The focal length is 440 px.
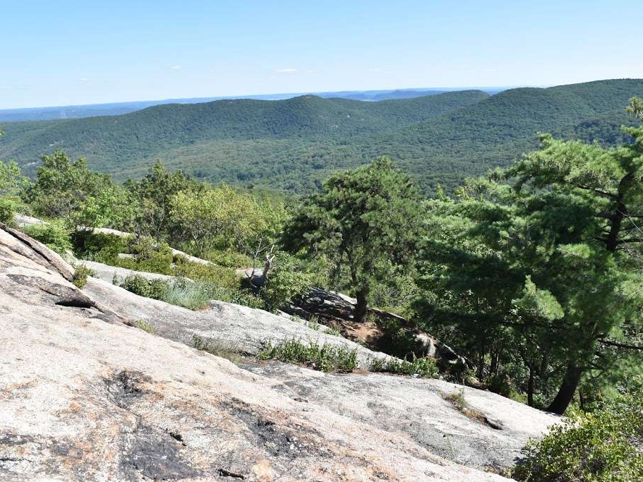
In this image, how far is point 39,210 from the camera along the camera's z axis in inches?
1679

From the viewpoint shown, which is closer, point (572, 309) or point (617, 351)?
point (572, 309)

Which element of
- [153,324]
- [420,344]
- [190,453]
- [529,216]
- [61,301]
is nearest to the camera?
[190,453]

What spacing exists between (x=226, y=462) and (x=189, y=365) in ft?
8.67

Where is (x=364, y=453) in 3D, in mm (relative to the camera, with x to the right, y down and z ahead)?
(480, 2359, 4836)

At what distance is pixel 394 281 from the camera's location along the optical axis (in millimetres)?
18667

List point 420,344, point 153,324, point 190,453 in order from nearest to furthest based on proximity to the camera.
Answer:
point 190,453
point 153,324
point 420,344

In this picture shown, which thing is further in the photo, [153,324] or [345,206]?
[345,206]

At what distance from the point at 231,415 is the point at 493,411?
21.1ft

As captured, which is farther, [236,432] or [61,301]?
[61,301]

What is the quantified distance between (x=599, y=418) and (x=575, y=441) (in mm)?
1335

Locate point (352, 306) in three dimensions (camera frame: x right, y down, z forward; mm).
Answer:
(1746, 3678, 24395)

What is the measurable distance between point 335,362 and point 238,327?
2.99 metres

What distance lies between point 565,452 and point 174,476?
16.0 feet

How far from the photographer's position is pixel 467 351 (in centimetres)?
2040

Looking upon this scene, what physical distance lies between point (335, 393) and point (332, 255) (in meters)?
12.0

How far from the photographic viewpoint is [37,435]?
12.1 ft

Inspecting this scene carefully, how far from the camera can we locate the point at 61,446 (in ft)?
12.1

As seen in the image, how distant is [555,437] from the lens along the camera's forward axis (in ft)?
19.8

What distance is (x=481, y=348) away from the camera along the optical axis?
16832 millimetres

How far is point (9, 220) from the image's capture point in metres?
16.7

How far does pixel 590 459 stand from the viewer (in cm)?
543

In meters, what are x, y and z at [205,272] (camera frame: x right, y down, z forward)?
(-5.51, 1.48, 20.88)
